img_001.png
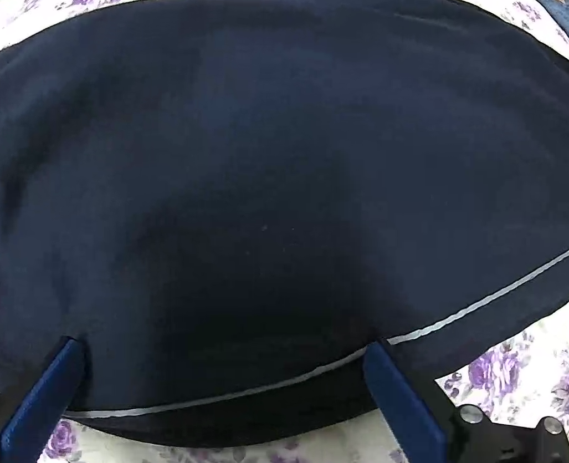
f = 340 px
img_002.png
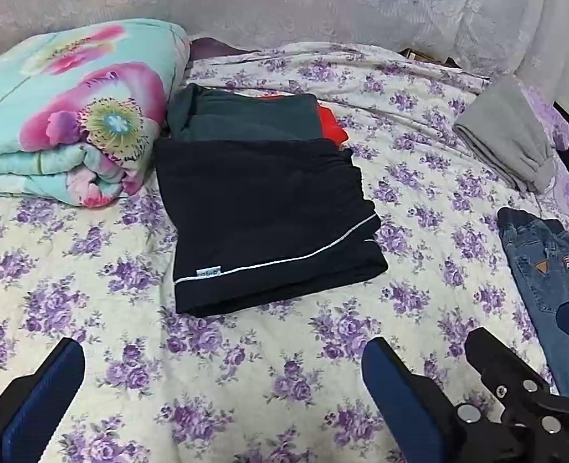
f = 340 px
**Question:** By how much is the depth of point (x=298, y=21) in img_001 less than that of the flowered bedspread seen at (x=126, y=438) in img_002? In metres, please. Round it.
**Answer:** 0.08 m

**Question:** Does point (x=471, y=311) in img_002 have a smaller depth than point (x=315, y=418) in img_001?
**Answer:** no

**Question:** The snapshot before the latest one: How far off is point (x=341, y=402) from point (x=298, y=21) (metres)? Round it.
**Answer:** roughly 0.17 m

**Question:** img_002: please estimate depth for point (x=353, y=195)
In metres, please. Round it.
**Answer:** roughly 0.43 m

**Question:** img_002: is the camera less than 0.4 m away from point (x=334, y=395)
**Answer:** yes

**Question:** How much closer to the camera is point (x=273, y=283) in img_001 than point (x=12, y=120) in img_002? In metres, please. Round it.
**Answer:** 0.21 m

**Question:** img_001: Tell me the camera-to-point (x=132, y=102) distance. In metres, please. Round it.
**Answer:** roughly 0.12 m

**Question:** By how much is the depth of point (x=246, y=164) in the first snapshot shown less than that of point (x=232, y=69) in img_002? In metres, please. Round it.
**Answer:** 0.52 m

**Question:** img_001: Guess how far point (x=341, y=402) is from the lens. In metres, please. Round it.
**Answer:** roughly 0.12 m

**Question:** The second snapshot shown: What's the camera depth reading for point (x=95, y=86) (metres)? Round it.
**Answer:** roughly 0.37 m

